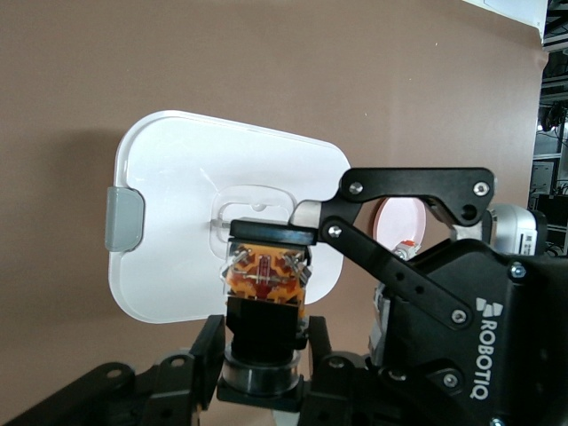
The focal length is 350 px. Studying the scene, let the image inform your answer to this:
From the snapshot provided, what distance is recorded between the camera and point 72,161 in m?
0.442

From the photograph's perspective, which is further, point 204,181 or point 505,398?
point 204,181

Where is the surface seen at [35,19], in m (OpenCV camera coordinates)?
(-0.295, -0.231, 0.402)

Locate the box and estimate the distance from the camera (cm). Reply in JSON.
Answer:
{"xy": [177, 222], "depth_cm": 37.6}

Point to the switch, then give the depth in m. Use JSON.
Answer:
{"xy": [264, 275], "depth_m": 0.131}

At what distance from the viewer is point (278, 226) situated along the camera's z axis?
13.7 centimetres

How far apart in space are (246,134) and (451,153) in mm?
701

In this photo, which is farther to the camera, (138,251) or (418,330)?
(138,251)

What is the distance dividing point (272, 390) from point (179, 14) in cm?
52.6

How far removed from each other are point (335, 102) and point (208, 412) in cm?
61.7

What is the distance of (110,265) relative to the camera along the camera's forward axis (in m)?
0.351

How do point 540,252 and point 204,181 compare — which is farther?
point 204,181

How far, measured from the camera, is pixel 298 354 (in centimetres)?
13.9

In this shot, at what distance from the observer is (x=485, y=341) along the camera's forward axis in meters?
0.122

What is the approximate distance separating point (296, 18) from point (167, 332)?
0.571m

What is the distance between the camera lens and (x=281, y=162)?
1.459ft

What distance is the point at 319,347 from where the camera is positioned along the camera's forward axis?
0.131 metres

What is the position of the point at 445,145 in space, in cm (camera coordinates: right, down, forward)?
(41.5, -18.7, 89.2)

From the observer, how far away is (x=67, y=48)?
422 mm
